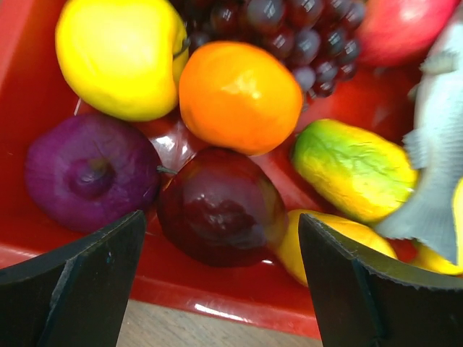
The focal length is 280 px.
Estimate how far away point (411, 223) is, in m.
0.184
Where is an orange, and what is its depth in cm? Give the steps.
Location: (241, 100)
Endpoints: (180, 76), (297, 118)
Size in the image = sqrt((297 - 180)**2 + (118 - 76)**2) = 124 px
Actual size ~ 7.3 cm
Depth = focal length * actual size / size in the image = 280 * 7.3 / 124 = 16.5 cm
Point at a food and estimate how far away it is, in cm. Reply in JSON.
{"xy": [92, 173], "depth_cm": 15.1}
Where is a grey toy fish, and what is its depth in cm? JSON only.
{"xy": [432, 144], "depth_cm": 18.4}
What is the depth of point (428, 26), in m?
0.191
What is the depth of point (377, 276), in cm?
7.1
